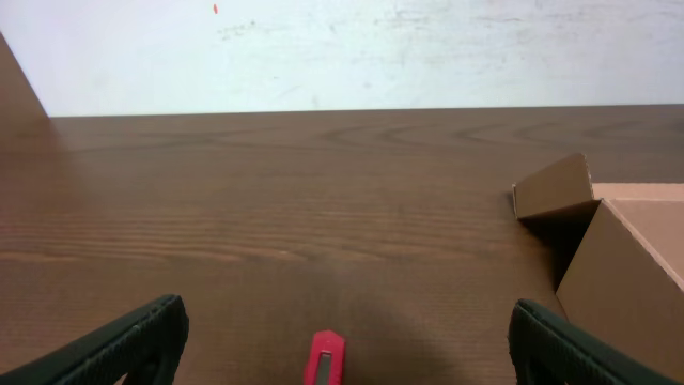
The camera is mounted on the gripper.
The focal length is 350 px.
How far is the box near (621, 289) displaced sideways from the gripper fingers? Use centimetres.
Right: 17 centimeters

